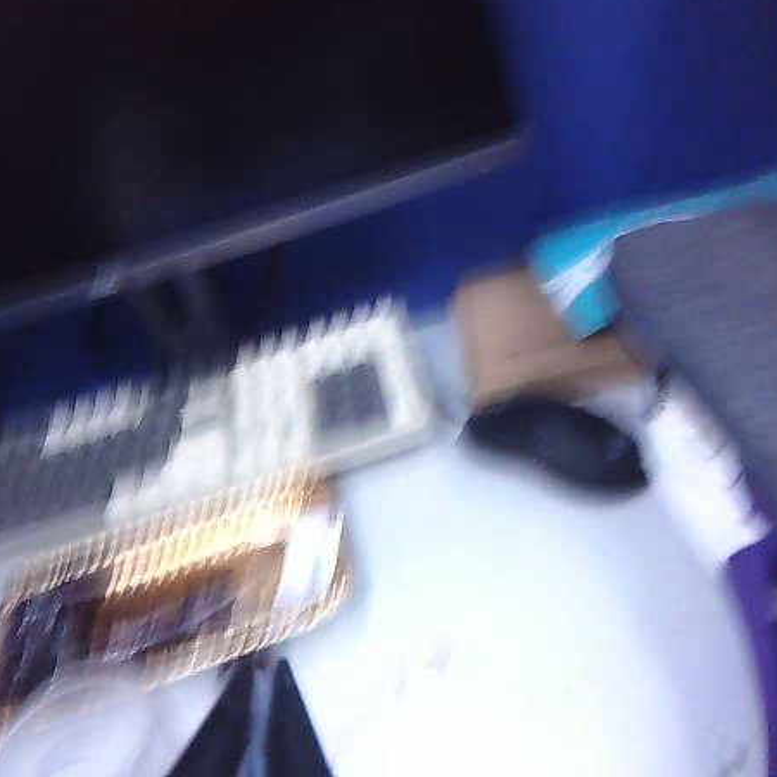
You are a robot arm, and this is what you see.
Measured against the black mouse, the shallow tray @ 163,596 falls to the left in the image.
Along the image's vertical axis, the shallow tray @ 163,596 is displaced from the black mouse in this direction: down.
